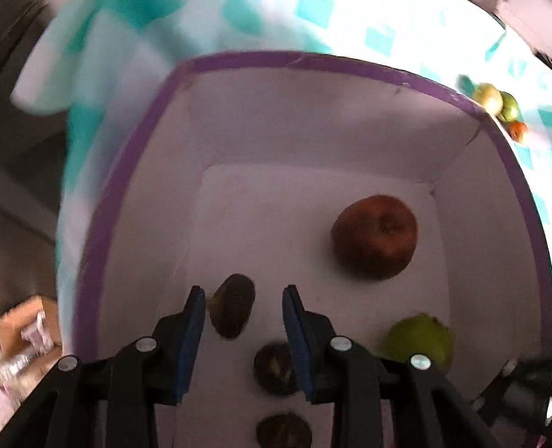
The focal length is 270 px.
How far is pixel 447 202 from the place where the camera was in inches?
9.25

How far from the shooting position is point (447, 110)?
6.75 inches

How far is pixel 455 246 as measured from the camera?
21.7cm

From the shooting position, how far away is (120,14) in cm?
10.4

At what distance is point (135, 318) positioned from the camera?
0.116 meters

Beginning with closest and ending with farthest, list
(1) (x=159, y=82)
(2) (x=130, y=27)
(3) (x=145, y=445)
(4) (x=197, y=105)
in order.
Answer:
(3) (x=145, y=445) < (2) (x=130, y=27) < (1) (x=159, y=82) < (4) (x=197, y=105)

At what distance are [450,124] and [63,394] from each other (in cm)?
27.6

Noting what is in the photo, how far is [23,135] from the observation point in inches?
10.66

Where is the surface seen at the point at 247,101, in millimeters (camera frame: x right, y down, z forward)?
(-19, -87, 176)

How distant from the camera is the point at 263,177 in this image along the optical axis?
0.783ft

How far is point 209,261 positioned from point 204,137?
99 mm

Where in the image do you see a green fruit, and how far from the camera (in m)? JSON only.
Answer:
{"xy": [420, 342], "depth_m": 0.149}

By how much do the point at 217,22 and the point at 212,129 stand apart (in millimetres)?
103

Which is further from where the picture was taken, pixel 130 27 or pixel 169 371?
pixel 130 27

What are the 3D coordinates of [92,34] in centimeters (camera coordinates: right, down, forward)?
(-10.5, -11.6, 10.2)

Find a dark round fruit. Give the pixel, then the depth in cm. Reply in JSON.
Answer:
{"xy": [232, 305], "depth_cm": 14.8}

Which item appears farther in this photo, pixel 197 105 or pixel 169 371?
pixel 197 105

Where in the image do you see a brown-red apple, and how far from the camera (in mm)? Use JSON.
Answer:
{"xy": [376, 236], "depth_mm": 171}

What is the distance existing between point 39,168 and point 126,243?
39.0 centimetres

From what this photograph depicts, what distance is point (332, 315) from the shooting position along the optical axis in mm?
198
